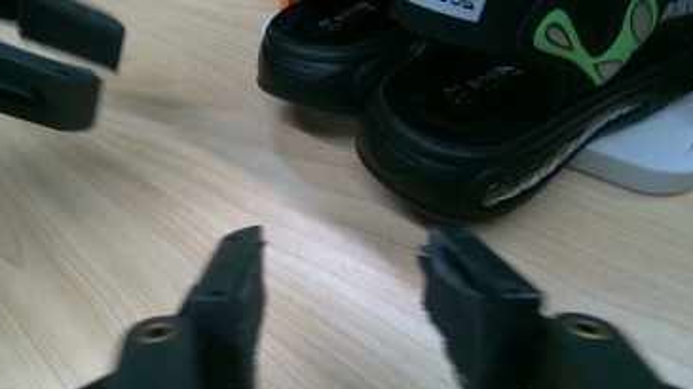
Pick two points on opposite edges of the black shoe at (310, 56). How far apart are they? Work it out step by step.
True size ≈ 6.7 cm
Edges: (259, 56), (403, 56)
Size in the image = 403 - 259 = 144 px
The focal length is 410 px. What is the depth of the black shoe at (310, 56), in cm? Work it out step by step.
Distance = focal length · true size / size in the image = 410 · 6.7 / 144 = 19.1 cm
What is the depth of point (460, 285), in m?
0.080
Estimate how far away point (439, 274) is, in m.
0.087
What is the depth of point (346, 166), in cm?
19.9
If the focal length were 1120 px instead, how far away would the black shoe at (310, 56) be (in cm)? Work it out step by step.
Distance = focal length · true size / size in the image = 1120 · 6.7 / 144 = 52.1 cm
